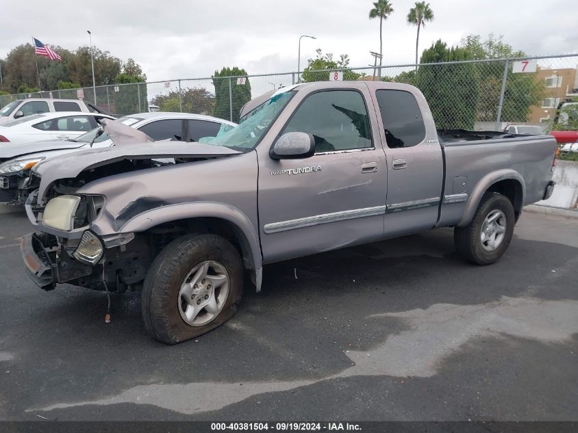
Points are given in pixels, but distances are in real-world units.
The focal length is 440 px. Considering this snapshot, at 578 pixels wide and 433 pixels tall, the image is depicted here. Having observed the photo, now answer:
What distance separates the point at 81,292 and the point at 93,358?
4.41 feet

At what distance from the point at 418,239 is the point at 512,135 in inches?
72.5

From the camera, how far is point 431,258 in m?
5.51

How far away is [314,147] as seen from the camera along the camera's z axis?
3500mm

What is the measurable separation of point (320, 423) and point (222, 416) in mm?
575

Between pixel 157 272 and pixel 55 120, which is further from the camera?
pixel 55 120

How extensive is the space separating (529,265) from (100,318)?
478cm

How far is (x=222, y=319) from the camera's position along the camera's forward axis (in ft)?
11.9

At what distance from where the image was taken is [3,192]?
6636 millimetres

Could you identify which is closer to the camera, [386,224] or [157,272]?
[157,272]

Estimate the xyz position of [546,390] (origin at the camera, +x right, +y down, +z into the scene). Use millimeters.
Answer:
(1668, 1125, 2868)

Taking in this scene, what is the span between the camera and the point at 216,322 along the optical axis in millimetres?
3580

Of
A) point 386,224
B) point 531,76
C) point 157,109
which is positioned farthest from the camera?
point 157,109

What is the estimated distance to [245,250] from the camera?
11.7ft

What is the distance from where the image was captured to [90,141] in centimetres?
764

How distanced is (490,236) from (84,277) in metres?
4.32

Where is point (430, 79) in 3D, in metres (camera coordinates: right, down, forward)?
(3.41, -3.30, 10.70)

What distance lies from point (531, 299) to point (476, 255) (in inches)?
33.3

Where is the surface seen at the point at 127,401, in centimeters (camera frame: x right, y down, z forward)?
(-99, 114, 272)

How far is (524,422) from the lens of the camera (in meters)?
2.57

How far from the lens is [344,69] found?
34.7ft

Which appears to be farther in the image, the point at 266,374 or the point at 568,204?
the point at 568,204

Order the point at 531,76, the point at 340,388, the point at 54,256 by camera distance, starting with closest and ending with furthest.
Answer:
the point at 340,388
the point at 54,256
the point at 531,76
